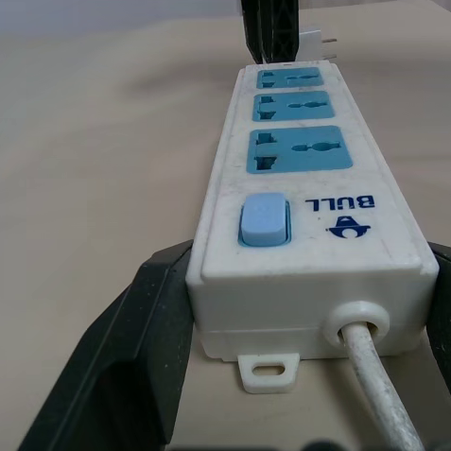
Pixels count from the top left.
Measured across, the light blue switch comes to 1.1 centimeters.
From the viewpoint of this photo, the light blue switch is 9.1 centimeters away.
